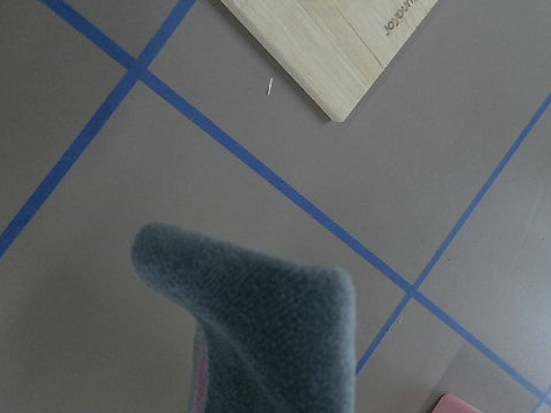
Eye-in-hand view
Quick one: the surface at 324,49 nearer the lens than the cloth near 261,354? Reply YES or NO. NO
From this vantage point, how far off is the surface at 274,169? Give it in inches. 19.0 inches
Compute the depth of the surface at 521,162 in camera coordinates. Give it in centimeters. 64.2 centimeters
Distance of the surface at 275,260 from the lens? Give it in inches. 5.9 inches
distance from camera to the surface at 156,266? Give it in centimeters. 17.2 centimeters
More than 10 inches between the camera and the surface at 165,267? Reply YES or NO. NO
